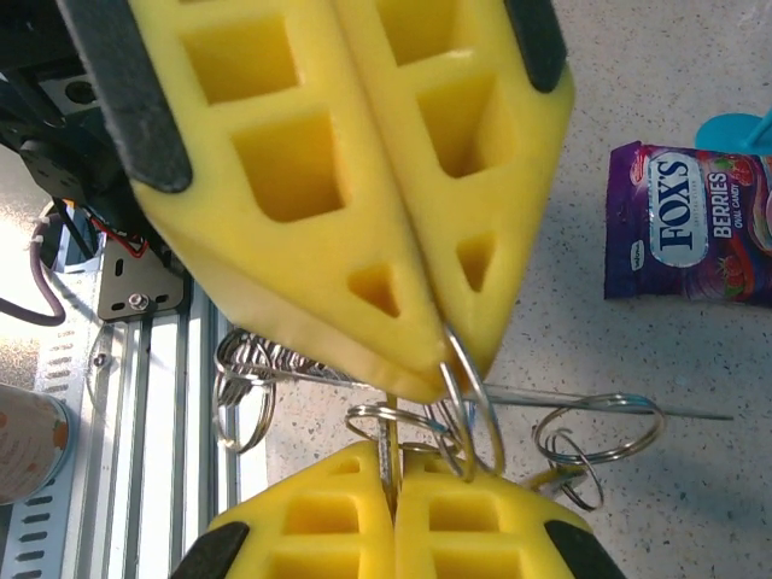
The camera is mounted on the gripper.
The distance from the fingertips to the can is 30.7 cm.
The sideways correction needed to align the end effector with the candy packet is 20.9 cm to the right.
